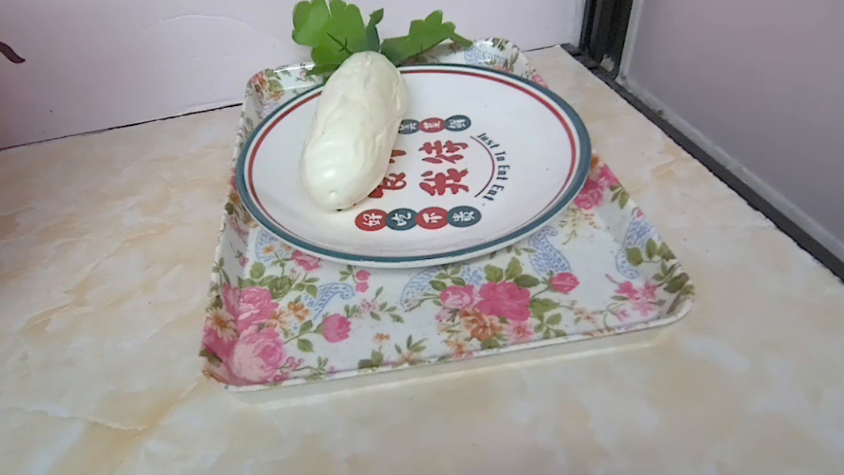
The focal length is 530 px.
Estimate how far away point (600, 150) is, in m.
0.354
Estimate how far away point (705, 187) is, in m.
0.312
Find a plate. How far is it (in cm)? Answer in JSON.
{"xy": [493, 142], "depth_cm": 34.9}
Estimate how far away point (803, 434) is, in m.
0.206
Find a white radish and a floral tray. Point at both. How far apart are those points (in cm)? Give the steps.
White radish: pixel (361, 106), depth ~ 29.8 cm
Floral tray: pixel (303, 317), depth ~ 26.4 cm
Offset in the image plane ~ 11.0 cm
Depth offset = 29.8 - 26.4 = 3.4 cm
Straight-line distance = sqrt(offset in the image plane**2 + depth offset**2) = sqrt(11.0**2 + 3.4**2) = 11.5 cm
